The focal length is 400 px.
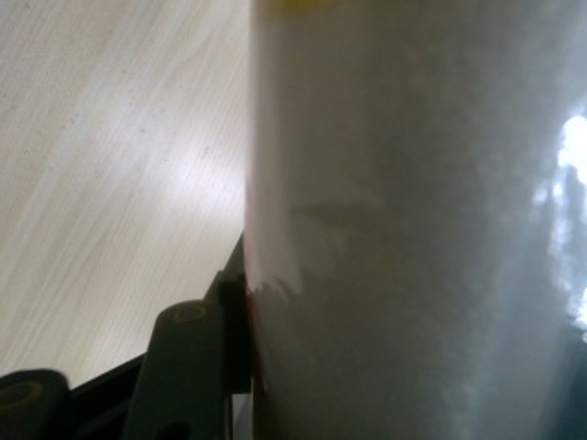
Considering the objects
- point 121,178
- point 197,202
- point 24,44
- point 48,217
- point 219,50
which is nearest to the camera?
point 24,44

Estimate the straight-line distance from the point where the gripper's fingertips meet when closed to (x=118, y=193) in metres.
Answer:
0.18

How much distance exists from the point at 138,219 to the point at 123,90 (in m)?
0.09

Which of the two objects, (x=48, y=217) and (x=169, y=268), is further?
(x=169, y=268)

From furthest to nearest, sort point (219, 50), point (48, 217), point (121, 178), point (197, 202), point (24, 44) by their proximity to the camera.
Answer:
point (197, 202)
point (219, 50)
point (121, 178)
point (48, 217)
point (24, 44)

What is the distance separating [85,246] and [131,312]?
0.322ft

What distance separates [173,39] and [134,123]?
0.05 meters

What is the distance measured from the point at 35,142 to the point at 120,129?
49 mm

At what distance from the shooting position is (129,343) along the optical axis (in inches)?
13.10

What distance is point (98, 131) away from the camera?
0.20 meters

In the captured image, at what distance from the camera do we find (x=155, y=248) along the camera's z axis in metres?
0.31

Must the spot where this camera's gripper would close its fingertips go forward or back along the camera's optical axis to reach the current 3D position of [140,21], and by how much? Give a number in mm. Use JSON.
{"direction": "forward", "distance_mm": 90}

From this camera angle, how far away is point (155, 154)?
0.846 ft

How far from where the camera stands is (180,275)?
371 mm

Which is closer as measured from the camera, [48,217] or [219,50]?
[48,217]

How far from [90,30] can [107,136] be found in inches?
2.10

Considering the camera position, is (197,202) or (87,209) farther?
(197,202)

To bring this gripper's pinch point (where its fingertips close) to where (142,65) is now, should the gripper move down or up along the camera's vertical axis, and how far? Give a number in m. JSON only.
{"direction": "up", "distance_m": 0.088}

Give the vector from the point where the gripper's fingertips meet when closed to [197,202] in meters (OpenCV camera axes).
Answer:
(-0.097, -0.021, 0.230)

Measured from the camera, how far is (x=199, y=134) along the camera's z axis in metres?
0.30

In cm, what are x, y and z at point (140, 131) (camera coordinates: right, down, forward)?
(-8.7, -5.1, 23.5)

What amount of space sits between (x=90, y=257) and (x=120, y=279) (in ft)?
0.14

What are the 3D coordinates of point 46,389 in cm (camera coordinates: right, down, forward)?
(-3.5, 2.4, 5.9)

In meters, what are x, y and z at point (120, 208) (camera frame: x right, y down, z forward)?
(-0.104, -0.007, 0.247)

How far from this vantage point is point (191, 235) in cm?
35.8

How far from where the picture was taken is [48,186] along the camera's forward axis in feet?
0.63

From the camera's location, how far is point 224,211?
40.9 centimetres
